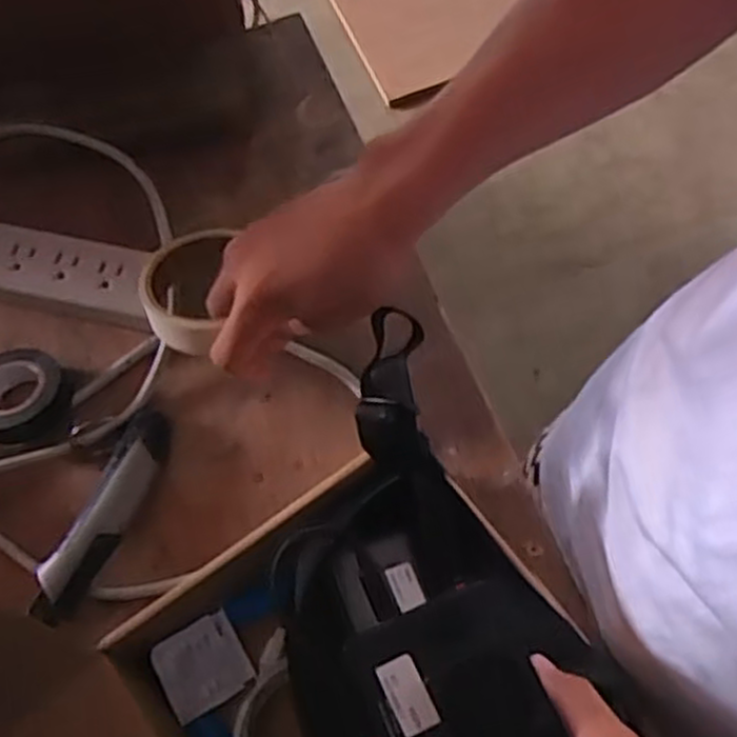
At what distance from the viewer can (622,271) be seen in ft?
5.08

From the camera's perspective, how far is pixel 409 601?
43.7 cm

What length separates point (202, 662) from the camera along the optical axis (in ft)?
1.55

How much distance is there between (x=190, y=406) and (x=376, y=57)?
4.812ft

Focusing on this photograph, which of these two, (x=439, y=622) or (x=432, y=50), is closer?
(x=439, y=622)

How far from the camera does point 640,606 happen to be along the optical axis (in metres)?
0.41

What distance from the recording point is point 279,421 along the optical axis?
55.4 centimetres

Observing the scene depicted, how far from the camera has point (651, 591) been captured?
0.40m

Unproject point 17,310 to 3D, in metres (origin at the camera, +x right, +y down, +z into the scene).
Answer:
(-0.246, -0.039, 0.602)

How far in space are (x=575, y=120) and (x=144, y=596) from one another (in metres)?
0.38

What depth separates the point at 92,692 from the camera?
42.6cm

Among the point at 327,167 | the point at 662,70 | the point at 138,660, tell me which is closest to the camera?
the point at 662,70

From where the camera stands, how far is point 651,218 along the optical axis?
1.56 m

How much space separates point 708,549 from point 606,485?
0.10 m

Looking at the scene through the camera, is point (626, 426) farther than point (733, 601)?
Yes

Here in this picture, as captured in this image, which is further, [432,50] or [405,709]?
[432,50]

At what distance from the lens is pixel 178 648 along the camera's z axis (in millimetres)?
470

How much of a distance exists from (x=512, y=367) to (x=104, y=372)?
0.97 meters

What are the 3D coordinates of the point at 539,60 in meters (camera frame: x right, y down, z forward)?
(0.084, -0.149, 0.404)

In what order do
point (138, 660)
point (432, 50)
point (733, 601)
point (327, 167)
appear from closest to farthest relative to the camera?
point (733, 601) < point (138, 660) < point (327, 167) < point (432, 50)

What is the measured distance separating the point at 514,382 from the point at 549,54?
1.05 m

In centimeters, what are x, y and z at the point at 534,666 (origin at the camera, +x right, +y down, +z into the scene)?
(7.4, 13.4, 34.9)

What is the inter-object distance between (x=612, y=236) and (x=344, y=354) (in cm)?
114.1
